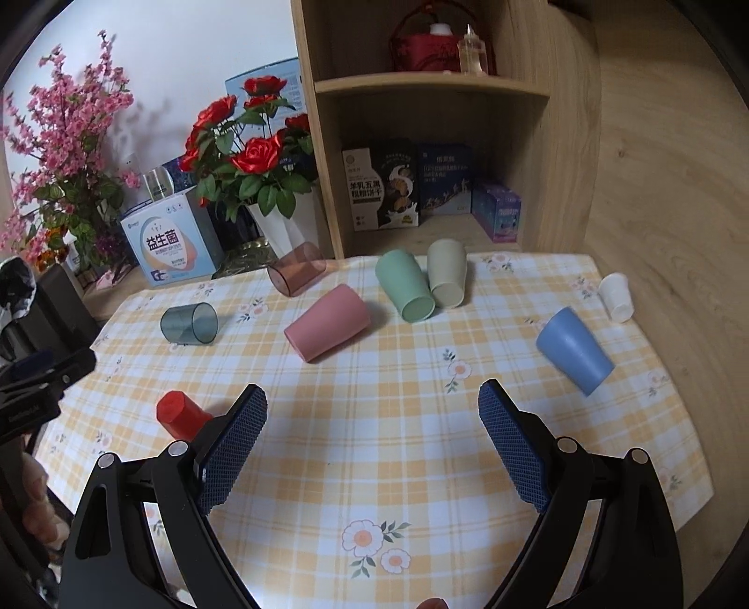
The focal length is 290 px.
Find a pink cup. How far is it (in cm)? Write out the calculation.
Location: (339, 315)
Opposite edges: (292, 346), (362, 300)
Size in the image = sqrt((362 - 292)**2 + (346 - 300)**2) = 84 px
Actual size ~ 10.9 cm
Distance = focal length * actual size / size in the image = 290 * 10.9 / 84 = 37.6 cm
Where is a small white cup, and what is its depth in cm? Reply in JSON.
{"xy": [614, 294], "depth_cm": 35.7}
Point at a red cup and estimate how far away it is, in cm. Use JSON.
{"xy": [178, 413], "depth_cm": 25.8}
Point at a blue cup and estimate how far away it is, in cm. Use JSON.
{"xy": [565, 341], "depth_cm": 29.3}
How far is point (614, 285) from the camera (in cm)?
36.1
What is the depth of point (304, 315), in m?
0.38
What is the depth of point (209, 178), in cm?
38.8
